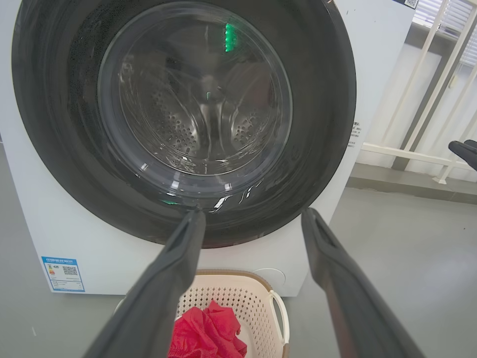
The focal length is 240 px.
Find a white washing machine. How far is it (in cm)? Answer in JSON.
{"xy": [182, 106], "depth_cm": 40.9}
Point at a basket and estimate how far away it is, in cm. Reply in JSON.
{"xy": [237, 289], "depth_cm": 53.3}
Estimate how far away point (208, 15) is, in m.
0.32
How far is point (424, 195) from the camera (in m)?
1.45
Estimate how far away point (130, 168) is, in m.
0.41
